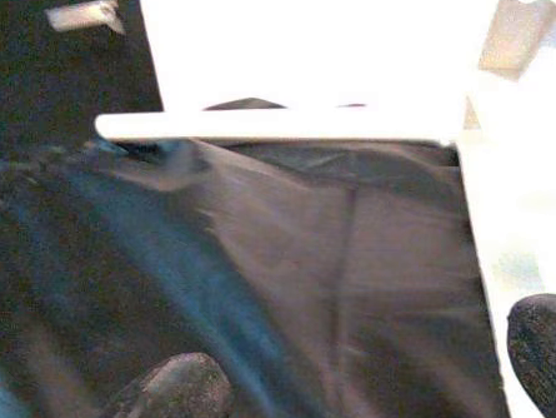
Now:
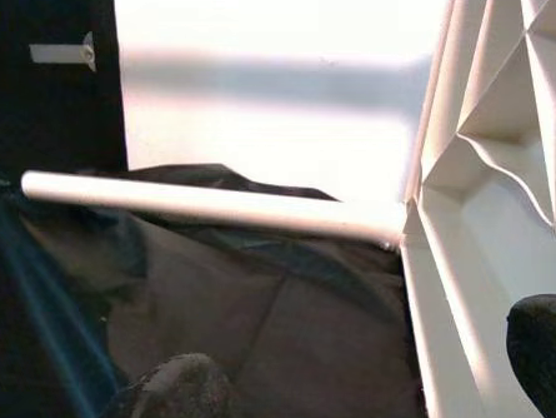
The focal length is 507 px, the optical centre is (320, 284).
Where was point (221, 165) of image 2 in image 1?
[256, 99]
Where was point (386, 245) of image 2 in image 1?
[443, 144]
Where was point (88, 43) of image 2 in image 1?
out of view
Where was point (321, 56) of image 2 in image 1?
out of view
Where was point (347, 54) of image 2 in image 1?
out of view
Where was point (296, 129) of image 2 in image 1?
[328, 43]
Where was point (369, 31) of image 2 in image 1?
out of view
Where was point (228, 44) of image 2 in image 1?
out of view
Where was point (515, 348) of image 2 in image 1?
on the gripper
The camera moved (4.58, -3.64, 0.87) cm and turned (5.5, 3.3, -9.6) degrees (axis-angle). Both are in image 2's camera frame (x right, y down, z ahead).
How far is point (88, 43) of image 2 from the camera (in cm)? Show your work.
In image 1: out of view, so can't triangulate
Depth ~ 63.6 cm
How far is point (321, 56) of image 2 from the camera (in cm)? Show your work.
In image 1: out of view, so can't triangulate
Depth ~ 58.4 cm
